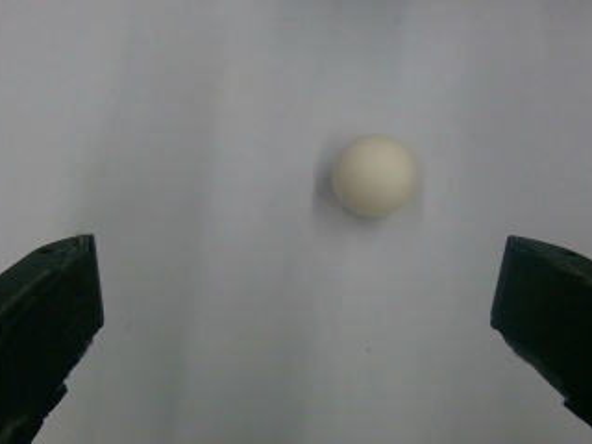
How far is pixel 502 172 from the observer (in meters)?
0.219

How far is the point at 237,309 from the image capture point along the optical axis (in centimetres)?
20.8

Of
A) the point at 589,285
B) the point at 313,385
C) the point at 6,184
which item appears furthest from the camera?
the point at 6,184

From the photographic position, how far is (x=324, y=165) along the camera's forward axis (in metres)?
0.223

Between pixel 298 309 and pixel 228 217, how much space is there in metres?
0.062

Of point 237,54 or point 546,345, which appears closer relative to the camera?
point 546,345

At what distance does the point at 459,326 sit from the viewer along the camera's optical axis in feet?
0.670

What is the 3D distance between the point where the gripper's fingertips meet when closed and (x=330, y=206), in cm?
10.8

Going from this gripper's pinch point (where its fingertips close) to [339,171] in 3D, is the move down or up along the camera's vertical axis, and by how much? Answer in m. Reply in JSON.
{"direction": "up", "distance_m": 0.031}

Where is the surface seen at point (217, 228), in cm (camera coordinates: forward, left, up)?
(21.8, 4.4, -0.4)

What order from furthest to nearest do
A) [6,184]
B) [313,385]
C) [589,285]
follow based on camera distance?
[6,184], [313,385], [589,285]

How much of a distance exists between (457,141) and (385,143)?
2.35 inches

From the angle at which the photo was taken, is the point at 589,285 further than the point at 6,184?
No

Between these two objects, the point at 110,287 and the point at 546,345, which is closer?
the point at 546,345

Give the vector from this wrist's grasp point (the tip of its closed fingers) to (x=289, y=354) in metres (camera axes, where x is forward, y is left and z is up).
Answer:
(0.090, 0.004, -0.060)

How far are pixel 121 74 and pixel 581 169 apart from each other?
0.264 metres

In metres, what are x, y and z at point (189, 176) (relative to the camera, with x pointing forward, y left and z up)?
(0.224, 0.061, 0.026)

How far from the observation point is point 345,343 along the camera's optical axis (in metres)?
0.204

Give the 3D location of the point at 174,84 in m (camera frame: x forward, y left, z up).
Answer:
(0.237, 0.074, 0.084)

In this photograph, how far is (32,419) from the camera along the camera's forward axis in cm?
5.9

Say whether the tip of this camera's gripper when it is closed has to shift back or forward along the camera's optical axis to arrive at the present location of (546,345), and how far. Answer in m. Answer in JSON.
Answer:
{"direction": "back", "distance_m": 0.032}

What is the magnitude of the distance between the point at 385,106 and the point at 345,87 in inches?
1.00

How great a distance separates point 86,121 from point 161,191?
69 millimetres

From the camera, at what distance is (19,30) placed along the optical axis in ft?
0.819

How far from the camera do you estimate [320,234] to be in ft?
0.706

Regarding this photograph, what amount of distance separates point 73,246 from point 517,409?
20.7cm

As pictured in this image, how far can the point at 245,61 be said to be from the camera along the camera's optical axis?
0.238 meters
